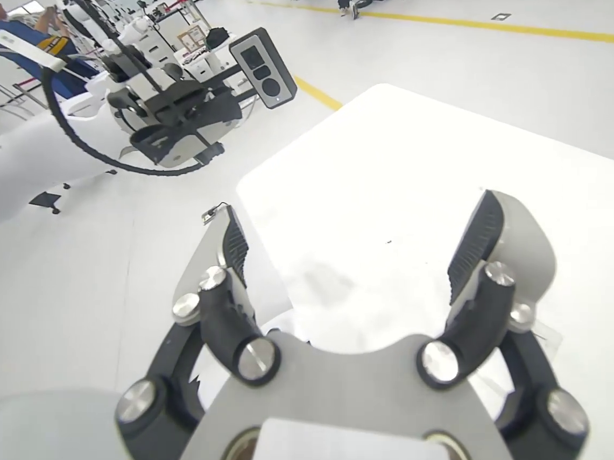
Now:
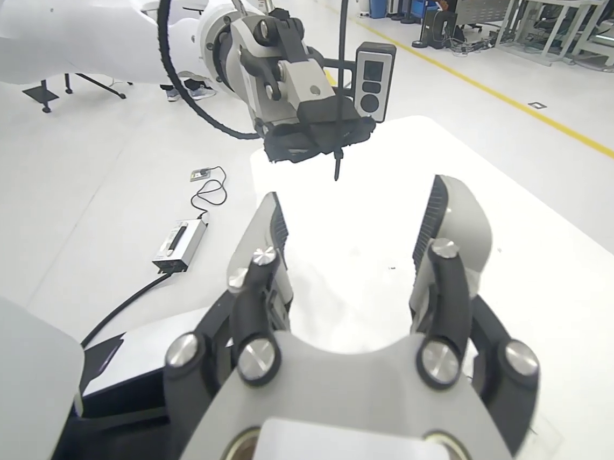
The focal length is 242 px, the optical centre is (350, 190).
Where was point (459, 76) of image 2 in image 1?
[414, 18]
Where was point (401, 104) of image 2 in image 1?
[366, 72]
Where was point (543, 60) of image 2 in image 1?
out of view
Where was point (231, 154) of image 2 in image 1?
[229, 186]
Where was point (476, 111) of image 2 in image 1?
[441, 48]
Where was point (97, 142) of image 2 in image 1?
[111, 221]
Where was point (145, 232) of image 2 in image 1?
hidden
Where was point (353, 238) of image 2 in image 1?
[345, 227]
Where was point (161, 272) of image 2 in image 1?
hidden
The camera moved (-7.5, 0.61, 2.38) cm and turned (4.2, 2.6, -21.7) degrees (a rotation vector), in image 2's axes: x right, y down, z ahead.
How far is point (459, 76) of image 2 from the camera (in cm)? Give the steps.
Match in image 1: (414, 18)
Lens distortion: small
Corrected for the turn = (414, 18) rotated by (-4.2, -2.6, 21.7) degrees = (452, 77)
Parallax in x = 452 - 459 = -7 px, too small to triangulate
Depth by eye ≈ 281.7 cm
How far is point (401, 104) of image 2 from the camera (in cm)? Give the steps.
Match in image 1: (366, 72)
Lens distortion: small
Corrected for the turn = (366, 72) rotated by (-4.2, -2.6, 21.7) degrees = (393, 105)
Parallax in x = 393 - 401 = -8 px, too small to triangulate
Depth by eye ≈ 238.7 cm
